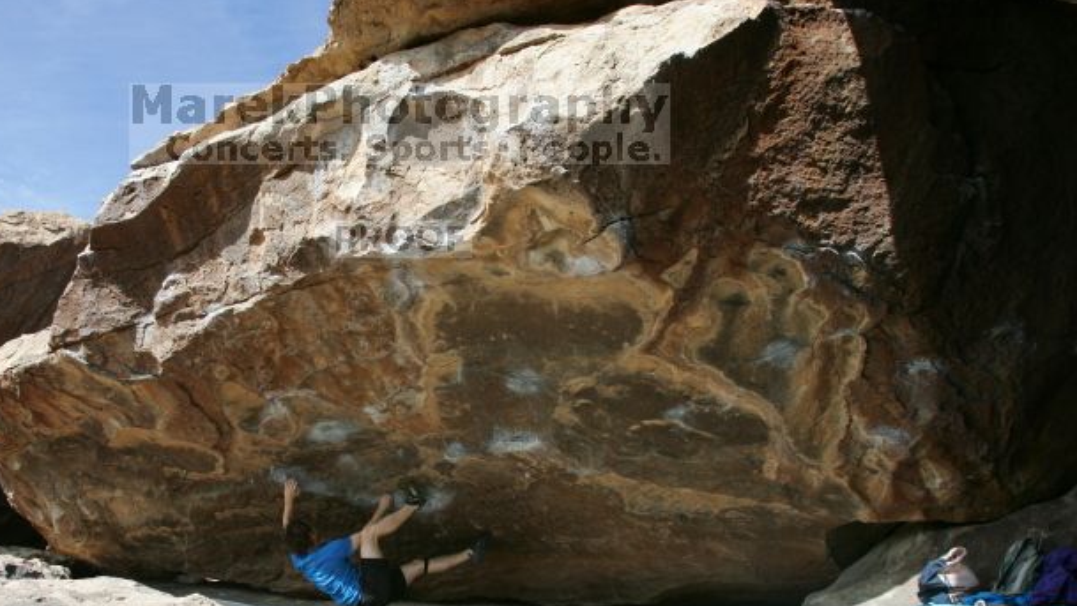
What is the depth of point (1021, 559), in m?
3.039
